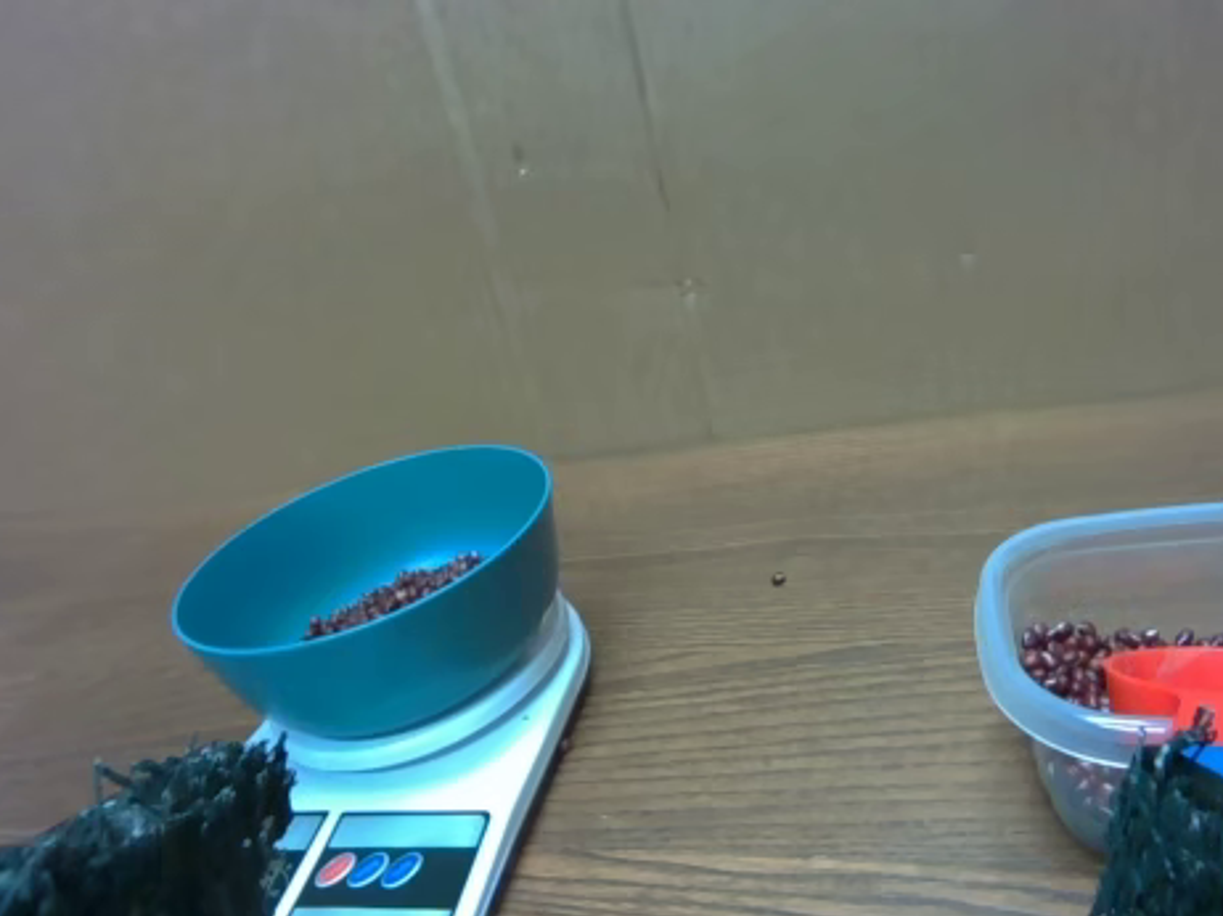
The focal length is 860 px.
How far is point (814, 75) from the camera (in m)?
0.53
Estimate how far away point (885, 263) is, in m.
0.57
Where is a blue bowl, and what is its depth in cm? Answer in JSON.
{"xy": [361, 684], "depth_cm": 32.2}
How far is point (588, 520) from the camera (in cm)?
58.1
